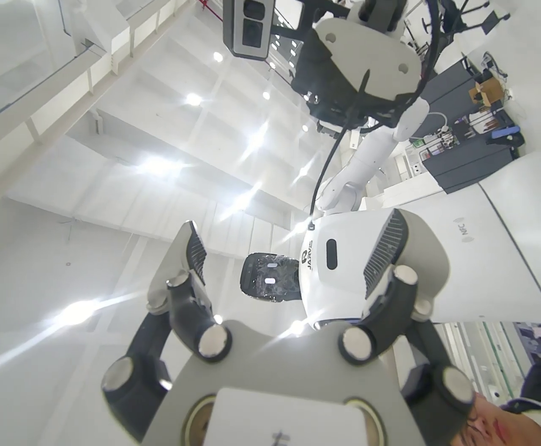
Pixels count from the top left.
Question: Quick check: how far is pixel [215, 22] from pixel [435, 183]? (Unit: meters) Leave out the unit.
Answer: 8.83

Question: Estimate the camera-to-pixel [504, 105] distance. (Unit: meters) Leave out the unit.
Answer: 3.54

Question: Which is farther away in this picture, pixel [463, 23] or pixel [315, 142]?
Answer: pixel [315, 142]

